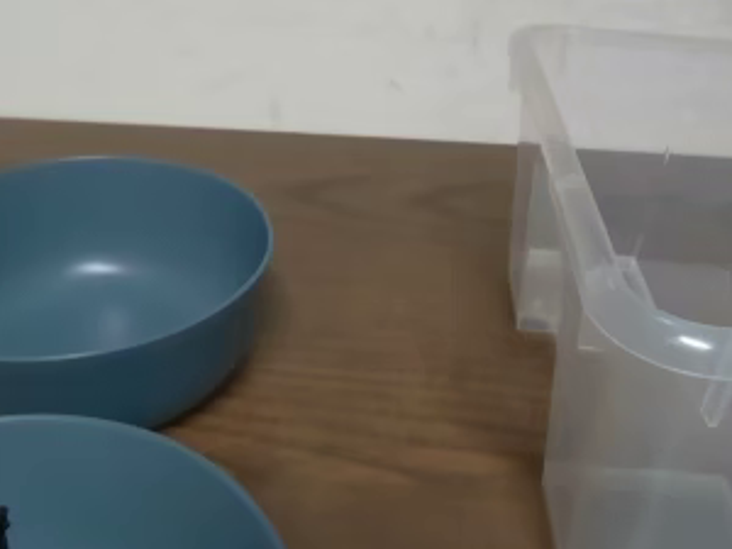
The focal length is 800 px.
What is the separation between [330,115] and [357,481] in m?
0.346

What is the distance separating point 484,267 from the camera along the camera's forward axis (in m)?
0.457

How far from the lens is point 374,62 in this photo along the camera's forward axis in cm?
57.3

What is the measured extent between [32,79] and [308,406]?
1.252 ft

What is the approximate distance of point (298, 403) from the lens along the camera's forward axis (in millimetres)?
353

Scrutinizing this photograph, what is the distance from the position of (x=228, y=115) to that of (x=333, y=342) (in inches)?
10.72

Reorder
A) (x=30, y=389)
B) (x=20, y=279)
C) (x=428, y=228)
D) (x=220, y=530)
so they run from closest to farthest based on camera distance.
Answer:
1. (x=220, y=530)
2. (x=30, y=389)
3. (x=20, y=279)
4. (x=428, y=228)

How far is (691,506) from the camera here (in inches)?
8.86

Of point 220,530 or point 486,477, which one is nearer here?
point 220,530

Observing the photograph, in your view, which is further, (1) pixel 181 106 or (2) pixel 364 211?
(1) pixel 181 106

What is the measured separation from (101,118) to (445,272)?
0.313 metres

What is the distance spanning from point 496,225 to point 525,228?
0.114 metres

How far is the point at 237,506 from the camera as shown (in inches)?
9.50

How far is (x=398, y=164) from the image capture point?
1.856 ft

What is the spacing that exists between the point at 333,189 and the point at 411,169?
6.3 centimetres

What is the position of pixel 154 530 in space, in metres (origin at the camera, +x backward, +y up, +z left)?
(-0.257, -0.083, 0.068)

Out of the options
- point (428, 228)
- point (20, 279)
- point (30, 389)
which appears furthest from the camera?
point (428, 228)

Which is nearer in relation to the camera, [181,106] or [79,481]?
[79,481]

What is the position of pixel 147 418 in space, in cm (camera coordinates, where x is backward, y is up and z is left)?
(-31.5, -5.7, 8.6)

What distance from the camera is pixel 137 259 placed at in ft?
1.352

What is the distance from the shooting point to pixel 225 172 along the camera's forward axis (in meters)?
0.543

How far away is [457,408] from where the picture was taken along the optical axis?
1.167ft

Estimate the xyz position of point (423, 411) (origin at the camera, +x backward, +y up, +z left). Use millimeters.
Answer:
(-353, -61, -25)
